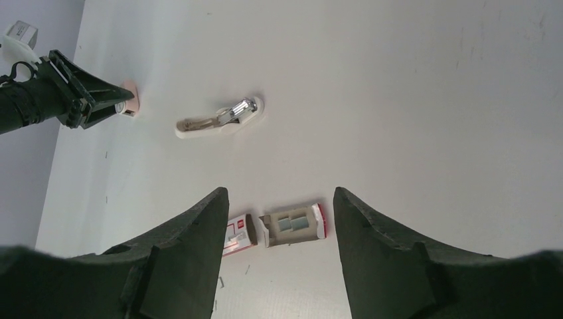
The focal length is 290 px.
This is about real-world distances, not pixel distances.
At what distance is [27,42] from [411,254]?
56.1 centimetres

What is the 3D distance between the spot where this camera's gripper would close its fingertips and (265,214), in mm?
201

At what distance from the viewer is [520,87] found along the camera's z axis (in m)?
0.23

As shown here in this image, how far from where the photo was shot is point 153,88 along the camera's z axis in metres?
0.49

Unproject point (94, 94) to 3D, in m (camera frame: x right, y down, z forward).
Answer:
(-0.294, -0.101, 0.438)

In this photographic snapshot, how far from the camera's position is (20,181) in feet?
2.19

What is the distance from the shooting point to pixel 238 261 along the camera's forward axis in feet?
1.16

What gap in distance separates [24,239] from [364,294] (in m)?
0.89

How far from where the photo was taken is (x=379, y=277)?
0.261ft

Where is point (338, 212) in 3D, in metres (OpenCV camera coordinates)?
(0.026, 0.025, 0.134)

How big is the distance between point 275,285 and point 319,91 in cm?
22.7

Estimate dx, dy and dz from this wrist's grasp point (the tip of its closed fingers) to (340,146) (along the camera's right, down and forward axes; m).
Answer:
(0.063, -0.031, 0.157)

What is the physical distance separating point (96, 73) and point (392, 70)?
2.008 feet

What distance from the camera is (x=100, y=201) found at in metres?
0.53

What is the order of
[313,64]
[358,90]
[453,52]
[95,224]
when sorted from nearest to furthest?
[453,52]
[358,90]
[313,64]
[95,224]

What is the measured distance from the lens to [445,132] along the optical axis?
25.7cm

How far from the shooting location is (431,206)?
25.5 centimetres

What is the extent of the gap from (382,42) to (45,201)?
77.3 cm

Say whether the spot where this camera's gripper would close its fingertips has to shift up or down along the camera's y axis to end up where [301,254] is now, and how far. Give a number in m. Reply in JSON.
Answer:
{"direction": "down", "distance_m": 0.087}

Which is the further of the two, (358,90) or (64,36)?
(64,36)

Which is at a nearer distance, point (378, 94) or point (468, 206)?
point (468, 206)

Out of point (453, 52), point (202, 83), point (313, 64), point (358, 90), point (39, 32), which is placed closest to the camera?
point (453, 52)

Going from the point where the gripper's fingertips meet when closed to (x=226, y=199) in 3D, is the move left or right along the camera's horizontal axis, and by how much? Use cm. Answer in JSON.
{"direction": "left", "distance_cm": 2.7}

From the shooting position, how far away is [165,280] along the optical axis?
0.07 meters

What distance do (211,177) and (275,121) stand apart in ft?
0.40

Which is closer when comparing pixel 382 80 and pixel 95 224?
pixel 382 80

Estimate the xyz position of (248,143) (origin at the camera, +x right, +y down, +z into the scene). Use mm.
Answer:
(-46, -21, 371)
